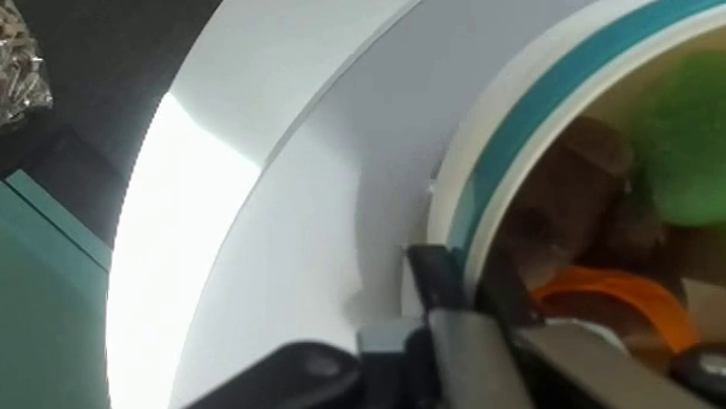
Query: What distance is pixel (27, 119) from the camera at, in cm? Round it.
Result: ~142 centimetres
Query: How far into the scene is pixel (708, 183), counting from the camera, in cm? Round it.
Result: ~18 centimetres
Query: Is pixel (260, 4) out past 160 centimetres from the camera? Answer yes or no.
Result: No
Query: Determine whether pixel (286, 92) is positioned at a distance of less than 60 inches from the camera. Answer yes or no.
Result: Yes
